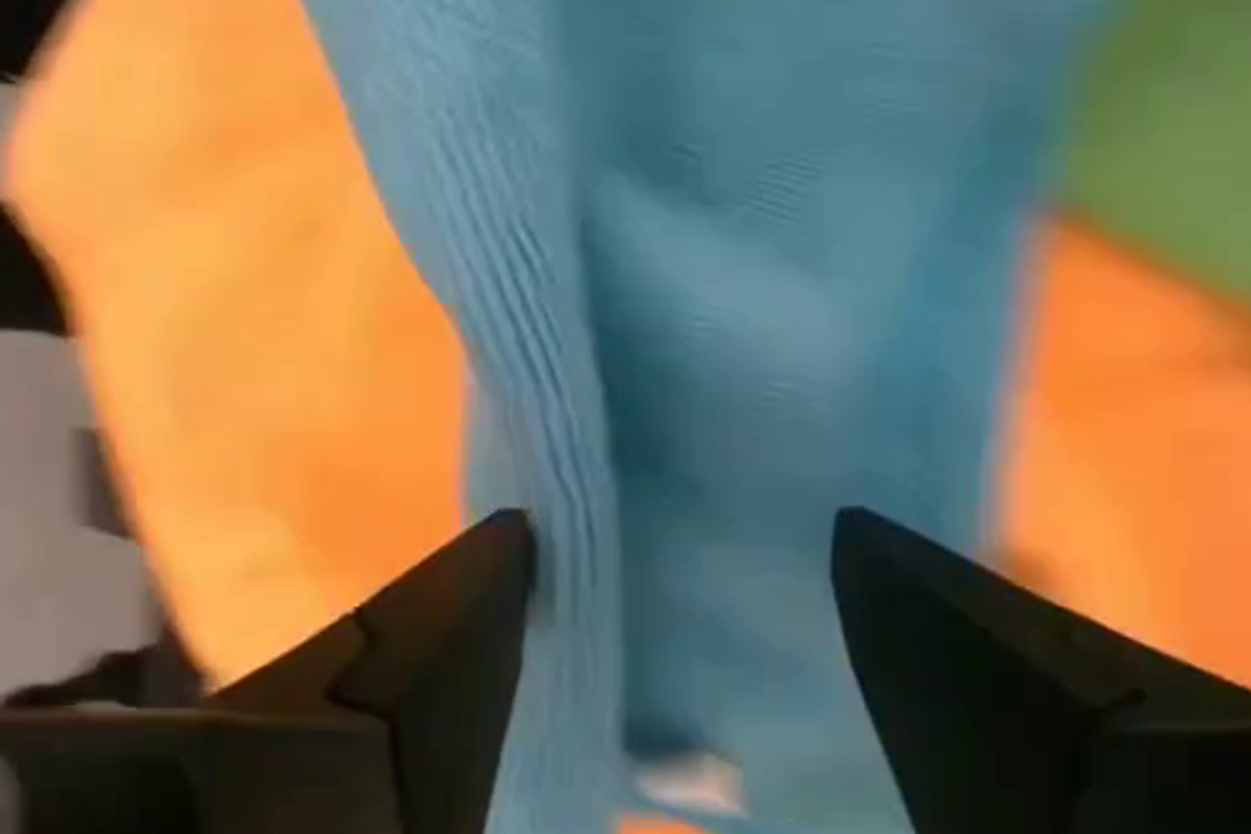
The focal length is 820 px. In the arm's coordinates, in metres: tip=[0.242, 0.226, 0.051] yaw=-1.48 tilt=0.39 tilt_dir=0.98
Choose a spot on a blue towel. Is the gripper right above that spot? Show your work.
Blue towel: pixel (751, 269)
Going straight down, the gripper lands at: (738, 478)
Offset right in the image ~ 0.001 m
Offset up in the image ~ 0.037 m
Image right, in the arm's axes = (cos(yaw), sin(yaw)) = (cos(-1.48), sin(-1.48)) = (0.091, -0.996)
Image up, in the arm's axes = (-sin(yaw), cos(yaw)) = (0.996, 0.091)
Move = offset right * image right + offset up * image up = 0.001 * (0.091, -0.996) + 0.037 * (0.996, 0.091) = (0.037, 0.002) m
New position = tip + move = (0.242, 0.226) + (0.037, 0.002) = (0.279, 0.228) m
Length of the move = sqrt(0.037**2 + 0.002**2) = 0.037 m
Lined up (within 0.02 m)? 0.037 >= 0.02, so no
